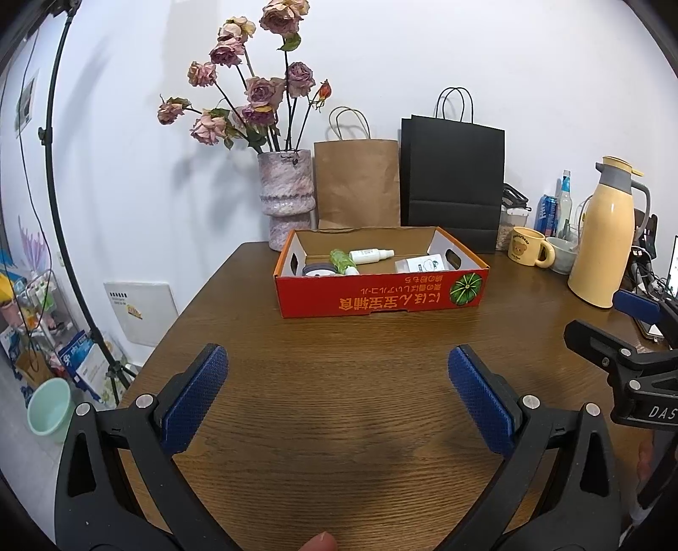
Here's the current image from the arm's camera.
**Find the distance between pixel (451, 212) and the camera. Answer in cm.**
55.6 centimeters

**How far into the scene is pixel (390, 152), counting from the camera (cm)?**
55.6 centimeters

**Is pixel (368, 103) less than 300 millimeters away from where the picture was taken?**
No

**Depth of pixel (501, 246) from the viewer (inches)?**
23.5 inches

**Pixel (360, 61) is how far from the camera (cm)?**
49.7 centimeters

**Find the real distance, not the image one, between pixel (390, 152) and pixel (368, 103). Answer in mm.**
145 millimeters

